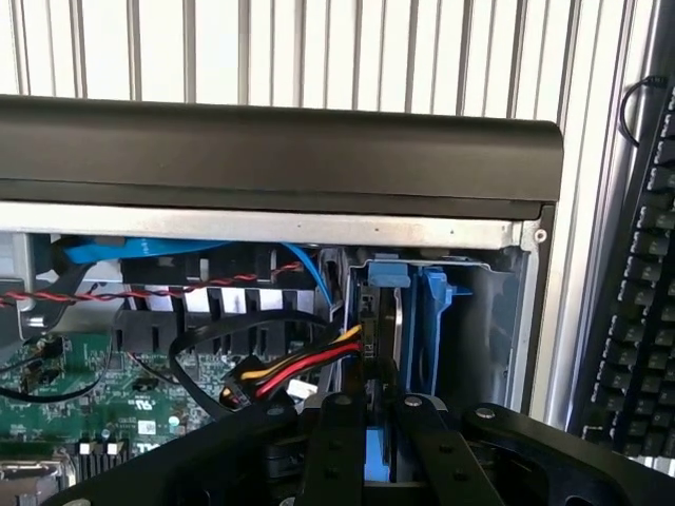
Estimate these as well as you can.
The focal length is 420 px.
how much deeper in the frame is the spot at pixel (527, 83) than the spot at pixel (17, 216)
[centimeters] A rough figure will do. It's 16 cm deeper.
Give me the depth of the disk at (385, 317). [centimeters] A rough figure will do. Estimated at 18 cm.
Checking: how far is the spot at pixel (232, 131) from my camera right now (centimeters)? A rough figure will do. 15 cm from the camera.
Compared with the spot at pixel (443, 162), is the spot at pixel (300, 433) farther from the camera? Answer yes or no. No.
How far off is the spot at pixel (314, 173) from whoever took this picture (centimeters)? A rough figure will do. 15 cm or so.
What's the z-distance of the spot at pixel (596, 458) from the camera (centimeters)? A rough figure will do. About 8 cm from the camera.
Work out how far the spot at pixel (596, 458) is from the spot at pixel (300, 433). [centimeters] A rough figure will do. The distance is about 6 cm.
